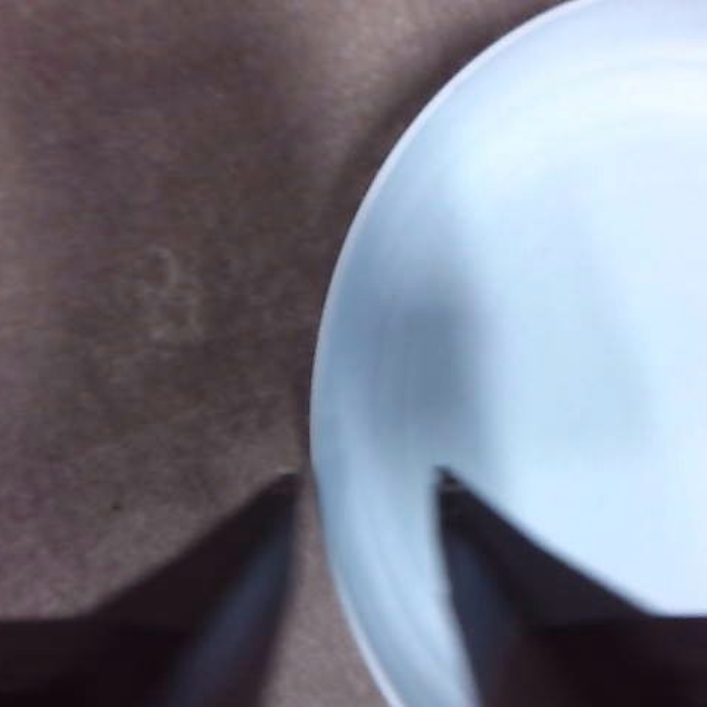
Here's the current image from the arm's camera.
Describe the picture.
A dark two-fingered gripper is positioned over the edge of a pale bluish-white plate on a brownish surface.

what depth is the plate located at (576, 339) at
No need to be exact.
171 mm.

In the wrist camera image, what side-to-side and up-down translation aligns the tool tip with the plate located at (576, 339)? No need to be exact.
Right: 53 mm, up: 15 mm.

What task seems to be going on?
Apparently grasping or placing a plate by its rim

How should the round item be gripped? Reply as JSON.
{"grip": "pinch the rim with one finger on each side", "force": "gentle but firm", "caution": "keep it level and avoid knocking it, as it may be breakable"}

